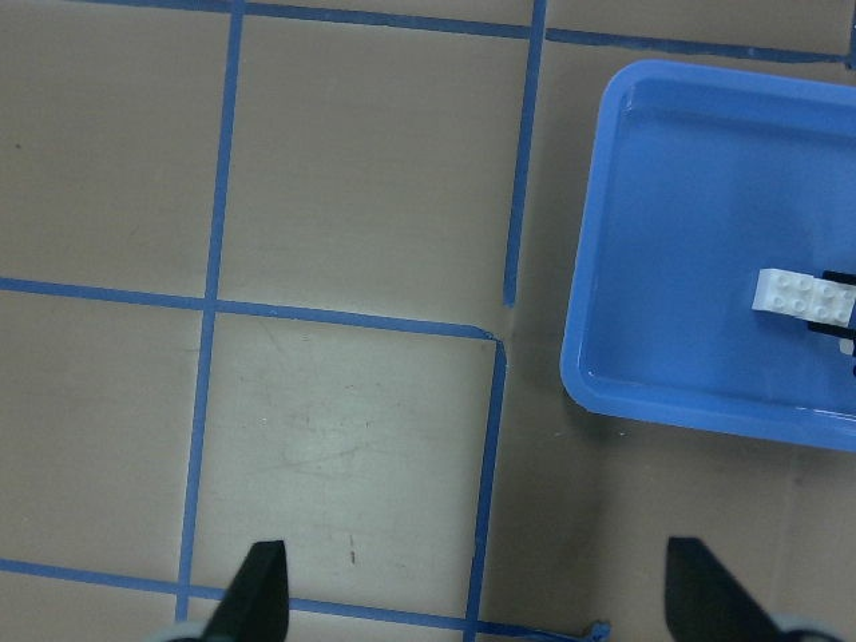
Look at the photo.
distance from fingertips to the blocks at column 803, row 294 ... 16.3 inches
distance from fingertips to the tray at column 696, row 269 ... 15.6 inches
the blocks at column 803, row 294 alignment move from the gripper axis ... right 10.6 inches, up 1.8 inches
